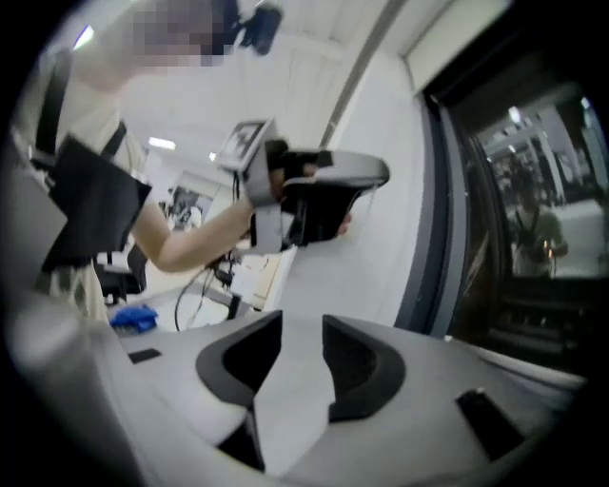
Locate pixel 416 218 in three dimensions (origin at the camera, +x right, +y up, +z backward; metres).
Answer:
(0.235, 0.049, -0.257)

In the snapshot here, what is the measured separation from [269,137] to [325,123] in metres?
1.65

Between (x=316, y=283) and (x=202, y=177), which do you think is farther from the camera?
(x=202, y=177)

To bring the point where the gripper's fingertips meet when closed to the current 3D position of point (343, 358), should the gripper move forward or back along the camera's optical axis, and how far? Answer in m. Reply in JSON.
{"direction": "back", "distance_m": 0.032}

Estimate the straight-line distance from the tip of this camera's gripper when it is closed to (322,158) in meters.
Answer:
0.13

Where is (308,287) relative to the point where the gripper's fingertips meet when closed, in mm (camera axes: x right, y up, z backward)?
(13, -13, -94)

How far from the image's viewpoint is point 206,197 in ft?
12.97

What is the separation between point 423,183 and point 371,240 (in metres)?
0.22

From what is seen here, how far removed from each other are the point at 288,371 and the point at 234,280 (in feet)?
5.23

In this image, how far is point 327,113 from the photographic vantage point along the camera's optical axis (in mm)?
1143

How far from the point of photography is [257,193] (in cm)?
12.5

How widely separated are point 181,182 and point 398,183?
235.88 inches

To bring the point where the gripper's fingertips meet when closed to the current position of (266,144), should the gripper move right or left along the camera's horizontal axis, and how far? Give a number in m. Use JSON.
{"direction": "left", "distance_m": 0.029}

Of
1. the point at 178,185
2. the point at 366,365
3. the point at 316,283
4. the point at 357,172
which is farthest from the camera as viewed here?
the point at 178,185

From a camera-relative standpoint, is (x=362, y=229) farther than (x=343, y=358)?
Yes

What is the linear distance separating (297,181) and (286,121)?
84.22 inches

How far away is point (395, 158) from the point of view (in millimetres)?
254

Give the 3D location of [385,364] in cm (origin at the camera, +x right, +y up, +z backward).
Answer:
(3.5, -5.4, -4.6)

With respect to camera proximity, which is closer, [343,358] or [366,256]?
[343,358]

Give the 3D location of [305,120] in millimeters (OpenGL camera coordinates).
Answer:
(13, 1526, -1487)

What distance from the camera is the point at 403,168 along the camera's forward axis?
0.26m

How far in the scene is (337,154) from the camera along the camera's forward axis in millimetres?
115

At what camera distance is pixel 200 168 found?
3693 millimetres

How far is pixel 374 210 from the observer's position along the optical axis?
23.3 cm

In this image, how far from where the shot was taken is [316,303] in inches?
7.90

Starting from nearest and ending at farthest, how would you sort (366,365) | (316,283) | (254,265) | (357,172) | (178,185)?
(366,365)
(357,172)
(316,283)
(254,265)
(178,185)

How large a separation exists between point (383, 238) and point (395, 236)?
0.106 feet
